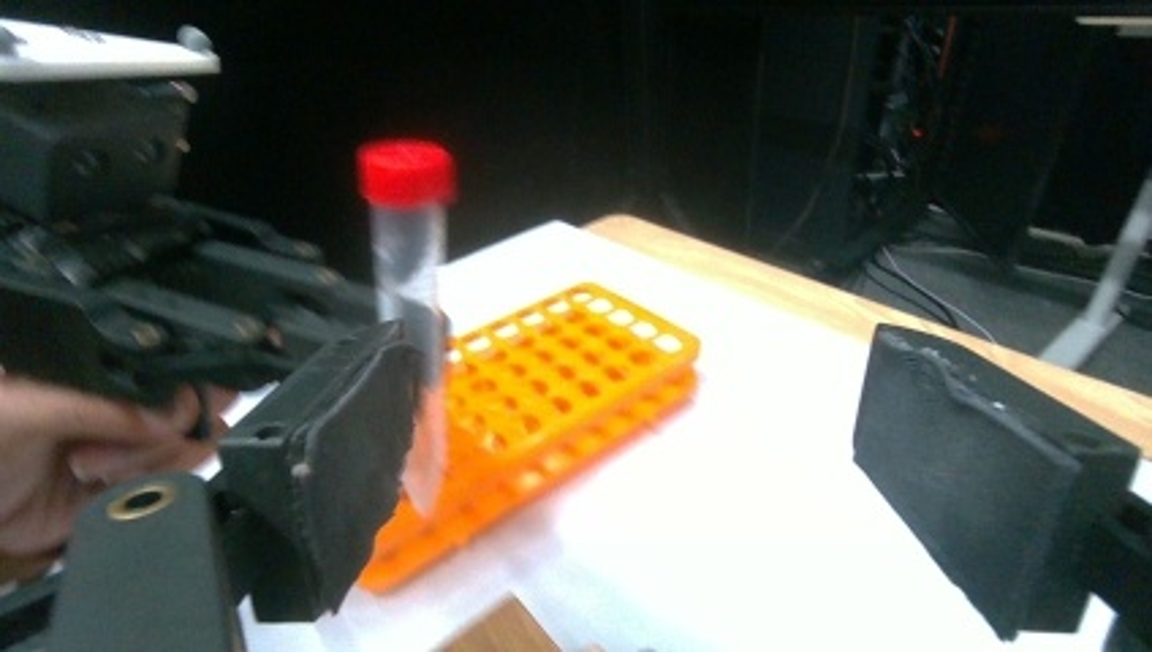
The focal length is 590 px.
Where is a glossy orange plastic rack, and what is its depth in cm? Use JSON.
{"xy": [569, 373], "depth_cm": 36.7}
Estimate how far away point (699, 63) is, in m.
1.445
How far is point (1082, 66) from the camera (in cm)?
120.0
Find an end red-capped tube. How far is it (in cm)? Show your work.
Location: (406, 167)
Endpoints: (360, 173), (455, 173)
Size in pixels = 455 − 360 = 95 px
Real size ≈ 2.3 cm
Depth = focal length × real size / size in pixels = 590 × 2.3 / 95 = 14.3 cm
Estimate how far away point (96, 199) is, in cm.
17.5
